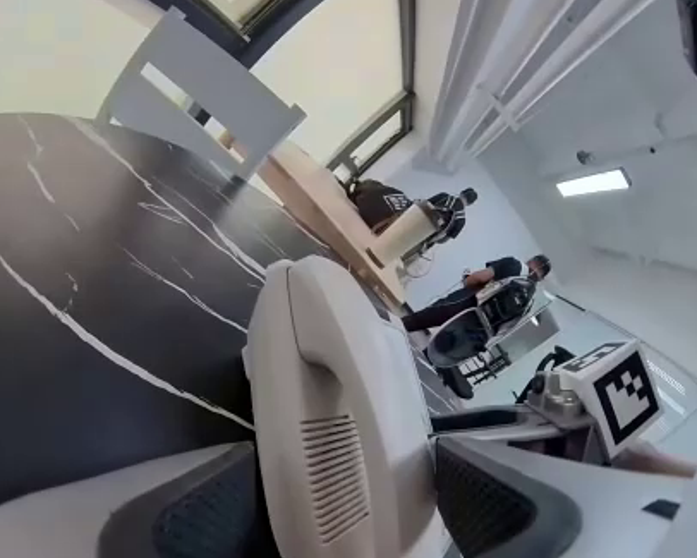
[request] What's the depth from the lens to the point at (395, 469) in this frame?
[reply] 0.07 m.
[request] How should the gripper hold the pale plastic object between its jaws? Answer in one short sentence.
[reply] Grip it firmly by its sides with even pressure so that it doesn't slip or crack.
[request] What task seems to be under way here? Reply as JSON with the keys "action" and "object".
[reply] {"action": "gripping or handling", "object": "off-white plastic device with a slotted vent"}
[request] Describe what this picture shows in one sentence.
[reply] A tilted wide-angle view shows a gripper's jaws around a pale plastic object with a slotted vent, beside a black marble-patterned surface, with a grey chair and two people sitting in the room behind.
